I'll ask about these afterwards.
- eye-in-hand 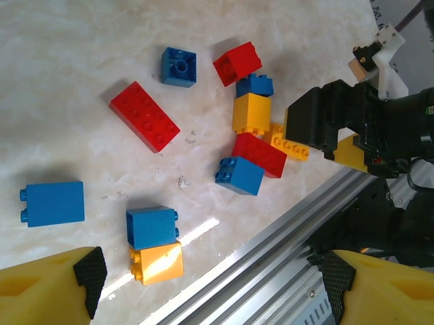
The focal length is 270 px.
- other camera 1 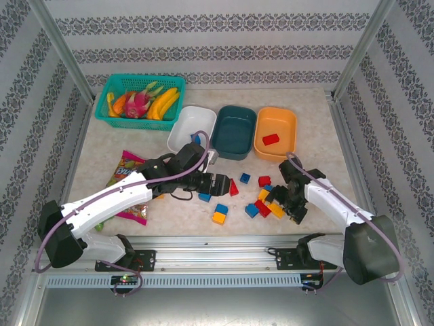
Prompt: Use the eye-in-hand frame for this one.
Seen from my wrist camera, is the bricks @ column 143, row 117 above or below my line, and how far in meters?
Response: 0.002 up

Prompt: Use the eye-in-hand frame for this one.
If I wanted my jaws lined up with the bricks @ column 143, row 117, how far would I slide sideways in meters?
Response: 0.066 left

